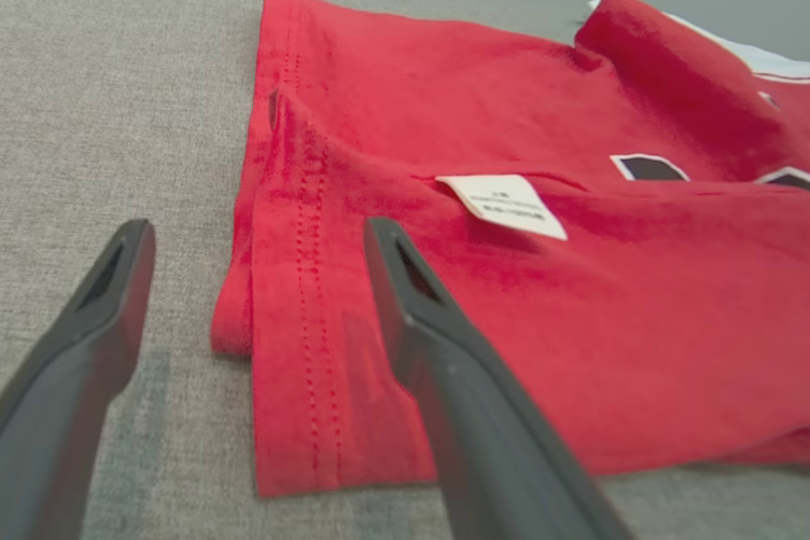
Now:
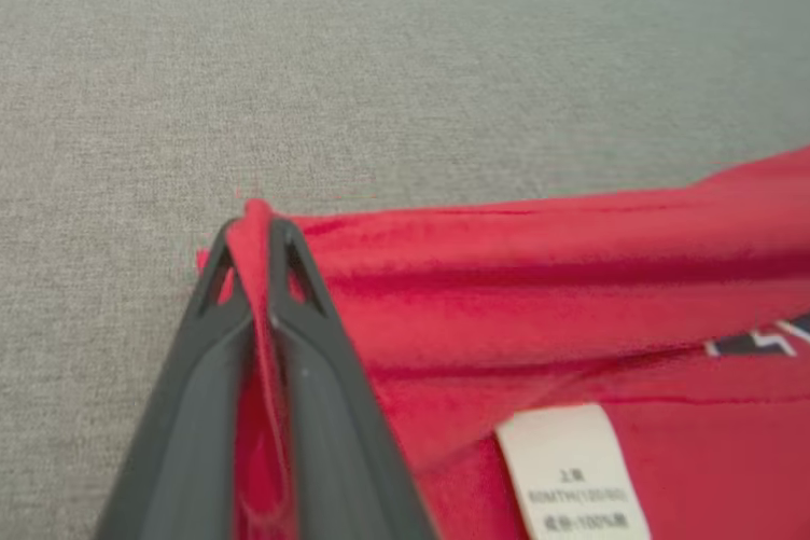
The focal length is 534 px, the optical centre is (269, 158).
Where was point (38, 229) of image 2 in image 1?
[62, 134]
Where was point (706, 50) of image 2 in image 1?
hidden
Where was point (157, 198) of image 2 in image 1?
[172, 125]
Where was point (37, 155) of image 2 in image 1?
[69, 80]
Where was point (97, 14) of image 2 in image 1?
out of view
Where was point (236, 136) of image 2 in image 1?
[249, 88]
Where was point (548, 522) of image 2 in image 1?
moved
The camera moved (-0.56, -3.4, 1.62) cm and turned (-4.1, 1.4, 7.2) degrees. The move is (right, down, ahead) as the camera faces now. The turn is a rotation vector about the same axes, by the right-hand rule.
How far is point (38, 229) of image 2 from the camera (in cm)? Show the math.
Same point in image 1: (62, 134)
Lens distortion: small
With the camera's turn undone = (62, 134) rotated by (4.1, -1.4, -7.2) degrees = (42, 123)
Shift in y = 123 - 229 = -106 px
Pixels from centre = 123 - 158 = -35 px
Depth = (focal length * move down - pixels from centre * move ahead) / shift = (534 * (-3.4) - (-35) * 1.62) / (-106) = (-1815.6 - (-56.7)) / (-106) = -1758.9 / (-106) = 16.6 cm
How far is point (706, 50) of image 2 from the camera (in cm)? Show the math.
Same point in image 1: hidden, so can't triangulate
Depth ≈ 27.2 cm
